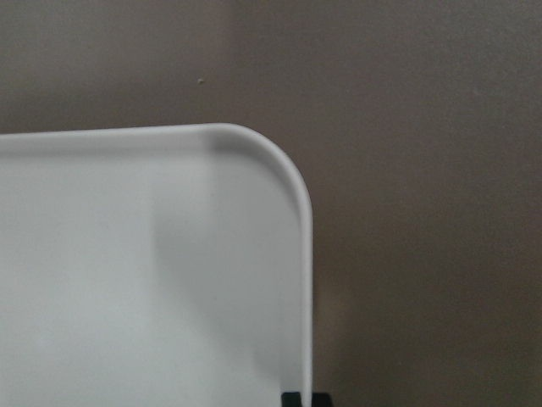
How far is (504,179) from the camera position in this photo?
0.557ft

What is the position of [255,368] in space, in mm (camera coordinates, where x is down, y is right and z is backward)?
(84, -8, -197)

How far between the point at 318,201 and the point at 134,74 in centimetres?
13.5

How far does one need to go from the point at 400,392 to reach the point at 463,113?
0.13 metres

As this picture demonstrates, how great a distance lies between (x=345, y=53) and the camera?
19.1 centimetres

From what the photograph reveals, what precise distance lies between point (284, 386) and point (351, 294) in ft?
0.18

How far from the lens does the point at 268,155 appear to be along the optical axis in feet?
0.67

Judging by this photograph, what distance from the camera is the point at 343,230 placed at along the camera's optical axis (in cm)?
19.5

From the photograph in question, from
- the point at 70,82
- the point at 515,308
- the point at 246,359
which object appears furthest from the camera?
the point at 70,82

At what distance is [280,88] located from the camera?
203 millimetres

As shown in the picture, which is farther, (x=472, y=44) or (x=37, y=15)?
(x=37, y=15)

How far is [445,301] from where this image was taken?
18.0cm

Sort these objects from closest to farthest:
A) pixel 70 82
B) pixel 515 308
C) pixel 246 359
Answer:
pixel 515 308, pixel 246 359, pixel 70 82

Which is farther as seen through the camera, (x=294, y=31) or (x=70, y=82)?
(x=70, y=82)

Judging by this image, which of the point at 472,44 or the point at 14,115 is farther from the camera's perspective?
the point at 14,115

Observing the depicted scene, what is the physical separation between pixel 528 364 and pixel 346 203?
105mm

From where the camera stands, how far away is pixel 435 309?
18.2cm

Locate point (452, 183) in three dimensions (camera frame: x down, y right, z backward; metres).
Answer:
(-0.008, 0.082, -0.177)

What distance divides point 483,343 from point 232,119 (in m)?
0.16

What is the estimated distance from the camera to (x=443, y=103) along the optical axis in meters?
0.18

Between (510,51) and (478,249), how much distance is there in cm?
8.7

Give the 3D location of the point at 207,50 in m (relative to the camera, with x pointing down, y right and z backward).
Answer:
(-0.084, -0.036, -0.216)

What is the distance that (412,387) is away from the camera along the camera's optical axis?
0.19 meters
